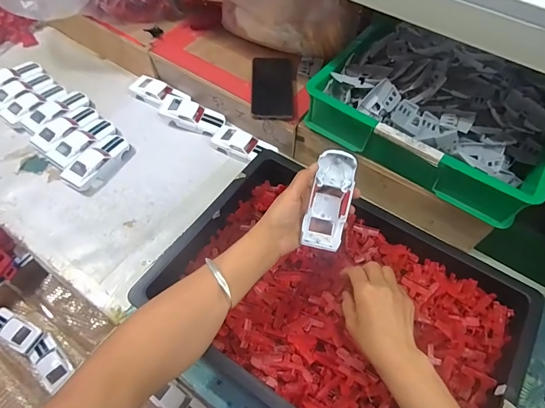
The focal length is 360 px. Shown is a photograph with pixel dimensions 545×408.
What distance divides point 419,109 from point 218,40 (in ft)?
1.465

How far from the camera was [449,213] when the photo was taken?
57.6cm

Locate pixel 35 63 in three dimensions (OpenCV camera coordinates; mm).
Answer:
(-520, -309, 803)

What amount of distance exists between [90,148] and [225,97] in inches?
10.55

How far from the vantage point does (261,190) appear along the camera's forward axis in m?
0.600

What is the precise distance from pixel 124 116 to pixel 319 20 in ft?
1.399

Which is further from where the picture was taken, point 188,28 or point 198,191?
point 188,28

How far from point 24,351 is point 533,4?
948 mm

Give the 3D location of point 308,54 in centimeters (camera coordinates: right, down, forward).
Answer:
(7.2, -29.6, 72.4)

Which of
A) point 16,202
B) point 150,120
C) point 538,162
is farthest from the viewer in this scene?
point 150,120

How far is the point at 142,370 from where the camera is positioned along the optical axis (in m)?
0.353

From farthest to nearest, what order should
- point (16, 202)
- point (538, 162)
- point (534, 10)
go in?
point (16, 202), point (538, 162), point (534, 10)

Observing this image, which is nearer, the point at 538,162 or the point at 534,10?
the point at 534,10

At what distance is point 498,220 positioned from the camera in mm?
516

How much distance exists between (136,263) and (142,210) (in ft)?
0.329

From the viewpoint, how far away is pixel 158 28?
769 mm

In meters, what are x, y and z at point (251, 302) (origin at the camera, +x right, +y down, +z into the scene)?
(-0.029, 0.138, 0.498)

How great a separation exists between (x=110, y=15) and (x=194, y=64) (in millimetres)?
228

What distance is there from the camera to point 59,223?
1.992 ft

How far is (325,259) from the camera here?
1.772ft

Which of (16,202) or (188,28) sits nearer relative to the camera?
(16,202)

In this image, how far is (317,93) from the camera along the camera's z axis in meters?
0.570

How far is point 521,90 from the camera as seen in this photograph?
1.879 ft
